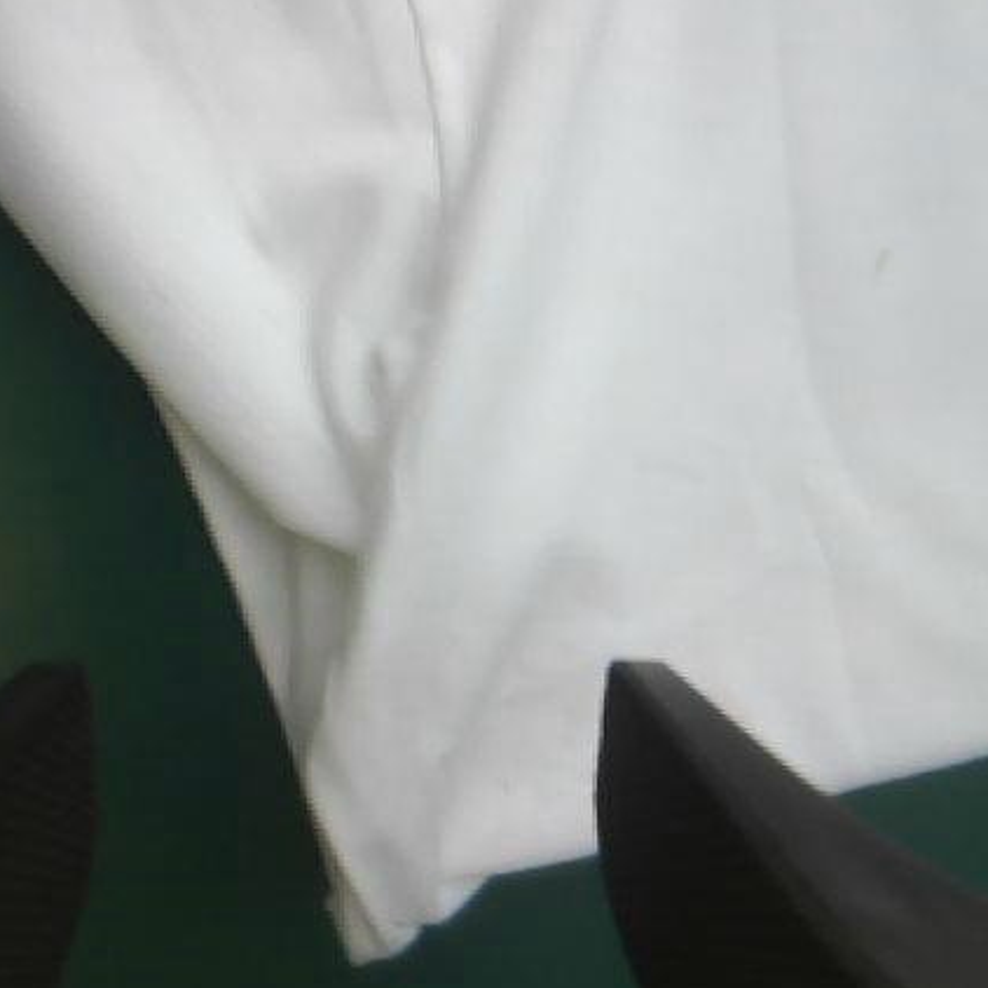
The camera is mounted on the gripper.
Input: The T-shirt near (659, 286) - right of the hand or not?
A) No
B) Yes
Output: B
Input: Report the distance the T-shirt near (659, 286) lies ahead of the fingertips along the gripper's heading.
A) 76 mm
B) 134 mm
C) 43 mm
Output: B
